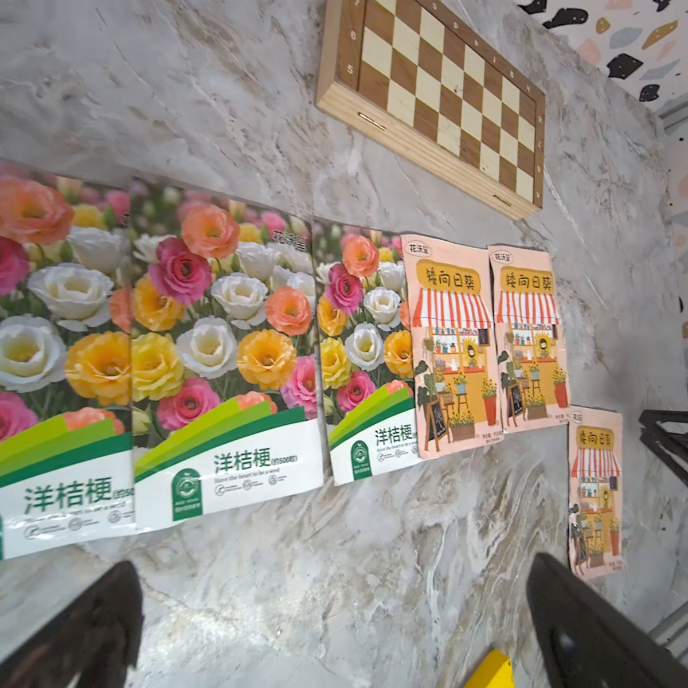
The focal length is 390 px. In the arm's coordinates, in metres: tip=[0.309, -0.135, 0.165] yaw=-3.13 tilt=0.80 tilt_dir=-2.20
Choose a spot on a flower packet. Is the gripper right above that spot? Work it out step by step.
Flower packet: at (226, 428)
Where the gripper would land: (201, 488)
Error right in the image ≈ 0.013 m
Error up in the image ≈ 0.031 m
Image right, in the arm's axes = (cos(yaw), sin(yaw)) = (cos(-3.13), sin(-3.13)) = (-1.000, -0.012)
Image up, in the arm's axes = (-sin(yaw), cos(yaw)) = (0.012, -1.000)
Move = error right × image right + error up × image up = 0.013 × (-1.000, -0.012) + 0.031 × (0.012, -1.000) = (-0.013, -0.031) m
New position = tip + move = (0.309, -0.135) + (-0.013, -0.031) = (0.296, -0.166) m
Length of the move = √((-0.013)² + (-0.031)²) = 0.034 m
Lined up (within 0.02 m)? 0.034 ≥ 0.02, so no
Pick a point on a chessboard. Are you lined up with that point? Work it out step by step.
Chessboard: at (418, 84)
Where the gripper would land: (201, 488)
Error right in the image ≈ 0.144 m
Error up in the image ≈ 0.279 m
Image right, in the arm's axes = (cos(yaw), sin(yaw)) = (cos(-3.13), sin(-3.13)) = (-1.000, -0.012)
Image up, in the arm's axes = (-sin(yaw), cos(yaw)) = (0.012, -1.000)
Move = error right × image right + error up × image up = 0.144 × (-1.000, -0.012) + 0.279 × (0.012, -1.000) = (-0.141, -0.281) m
New position = tip + move = (0.309, -0.135) + (-0.141, -0.281) = (0.168, -0.416) m
Length of the move = √((-0.141)² + (-0.281)²) = 0.314 m
Lined up (within 0.02 m)? 0.314 ≥ 0.02, so no
